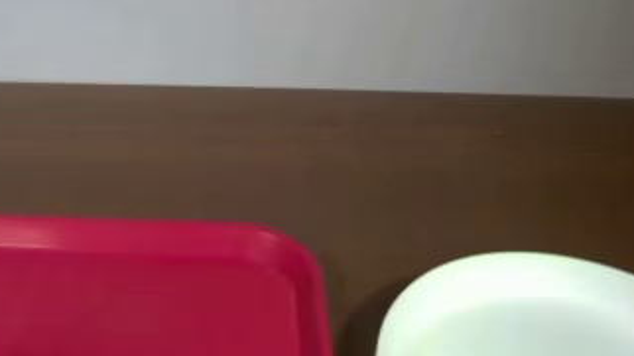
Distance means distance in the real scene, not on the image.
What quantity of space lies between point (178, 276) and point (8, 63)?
352 mm

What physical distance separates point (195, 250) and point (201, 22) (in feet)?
0.934

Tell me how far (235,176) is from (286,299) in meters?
0.144

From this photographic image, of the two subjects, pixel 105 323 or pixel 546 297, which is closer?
pixel 105 323

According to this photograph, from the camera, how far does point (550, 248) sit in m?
0.433

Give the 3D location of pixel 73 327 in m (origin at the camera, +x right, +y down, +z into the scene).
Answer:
(-0.126, 0.078, 0.321)

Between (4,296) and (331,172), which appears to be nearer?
(4,296)

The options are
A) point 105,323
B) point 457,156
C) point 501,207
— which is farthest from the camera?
point 457,156

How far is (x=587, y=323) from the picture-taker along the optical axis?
35.5 cm

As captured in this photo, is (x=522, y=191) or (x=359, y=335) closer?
(x=359, y=335)

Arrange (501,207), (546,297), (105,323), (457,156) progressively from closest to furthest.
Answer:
(105,323) → (546,297) → (501,207) → (457,156)

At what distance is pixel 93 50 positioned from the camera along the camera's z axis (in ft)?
1.937

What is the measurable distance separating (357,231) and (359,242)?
1.3 cm

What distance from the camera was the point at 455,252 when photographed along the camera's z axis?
0.417m

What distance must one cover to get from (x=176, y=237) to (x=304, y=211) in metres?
0.098

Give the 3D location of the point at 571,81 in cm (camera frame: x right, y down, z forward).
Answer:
(25.6, -9.8, 67.4)

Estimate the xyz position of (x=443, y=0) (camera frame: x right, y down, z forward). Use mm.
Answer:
(117, -167, 611)

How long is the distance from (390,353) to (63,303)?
0.174 metres

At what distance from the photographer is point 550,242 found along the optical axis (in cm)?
43.8

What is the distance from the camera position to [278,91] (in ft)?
2.046

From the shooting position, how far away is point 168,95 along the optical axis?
59.2 cm

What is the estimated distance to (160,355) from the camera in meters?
0.312

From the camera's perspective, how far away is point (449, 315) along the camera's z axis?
1.124ft
